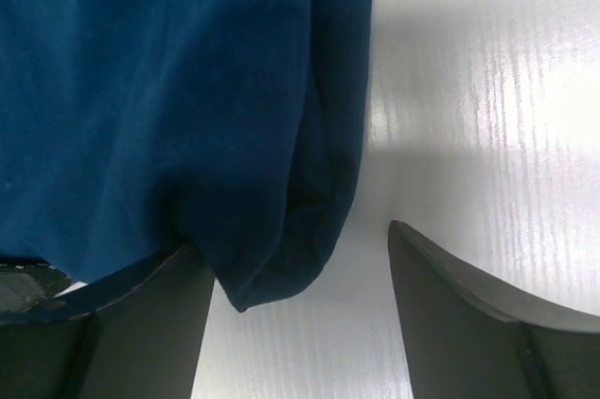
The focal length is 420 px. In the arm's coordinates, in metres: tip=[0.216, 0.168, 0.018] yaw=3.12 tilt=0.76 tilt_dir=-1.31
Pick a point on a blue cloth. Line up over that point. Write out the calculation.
Blue cloth: at (174, 73)
Spot straight below the gripper: (308, 224)
Error right in the picture ≈ -0.038 m
Error up in the picture ≈ 0.053 m
Picture right, in the arm's axes = (cos(yaw), sin(yaw)) = (cos(3.12), sin(3.12)) = (-1.000, 0.022)
Picture up, in the arm's axes = (-sin(yaw), cos(yaw)) = (-0.022, -1.000)
Move = error right × picture right + error up × picture up = -0.038 × (-1.000, 0.022) + 0.053 × (-0.022, -1.000) = (0.037, -0.054) m
New position = tip + move = (0.216, 0.168) + (0.037, -0.054) = (0.253, 0.114) m
Distance to move = √(0.037² + (-0.054)²) = 0.065 m
Lined up before moving (within 0.02 m)? 0.065 ≥ 0.02, so no
